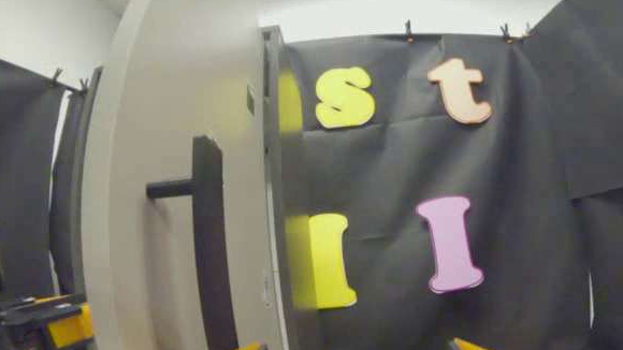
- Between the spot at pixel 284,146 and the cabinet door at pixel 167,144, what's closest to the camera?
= cabinet door at pixel 167,144
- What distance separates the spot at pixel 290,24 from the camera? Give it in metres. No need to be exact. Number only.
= 1.36
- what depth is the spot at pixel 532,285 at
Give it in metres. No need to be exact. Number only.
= 0.71
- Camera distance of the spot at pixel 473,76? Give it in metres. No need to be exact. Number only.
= 0.97
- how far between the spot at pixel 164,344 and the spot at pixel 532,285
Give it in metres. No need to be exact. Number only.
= 0.89
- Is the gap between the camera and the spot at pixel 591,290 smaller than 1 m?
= Yes
